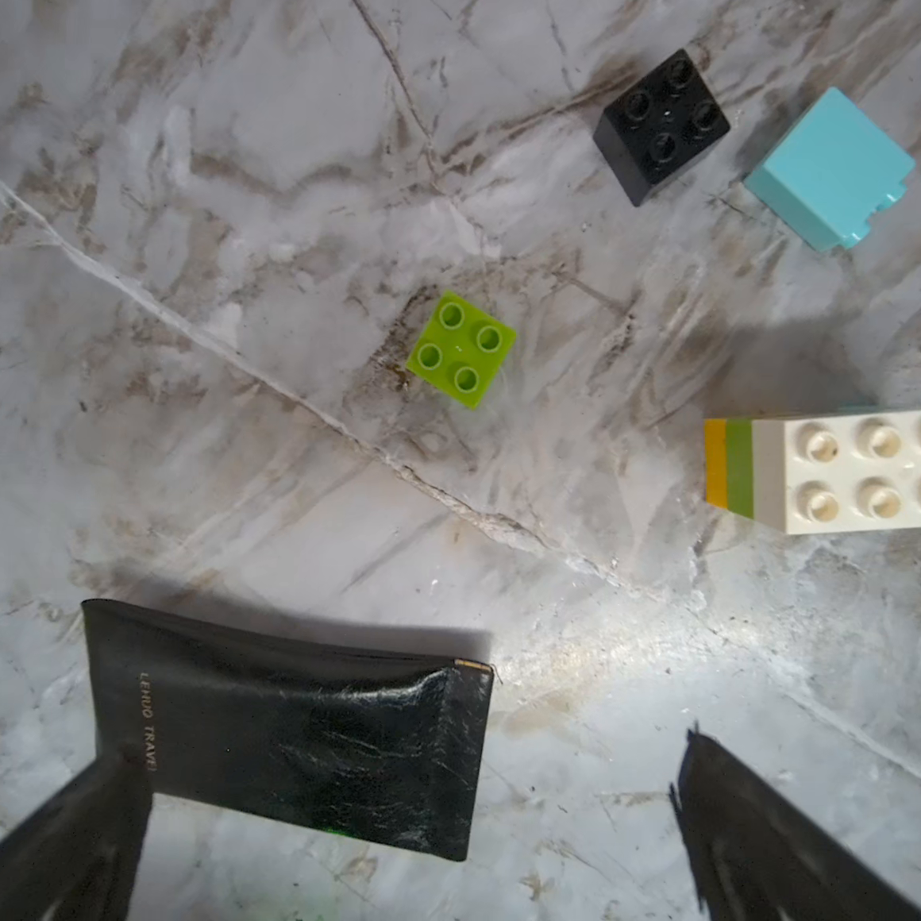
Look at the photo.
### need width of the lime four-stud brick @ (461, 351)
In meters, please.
0.032 m.

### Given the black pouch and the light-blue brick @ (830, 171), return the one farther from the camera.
The black pouch.

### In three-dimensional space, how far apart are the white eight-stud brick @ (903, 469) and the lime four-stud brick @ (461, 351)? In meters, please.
0.137 m.

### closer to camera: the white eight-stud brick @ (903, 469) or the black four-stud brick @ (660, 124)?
The white eight-stud brick.

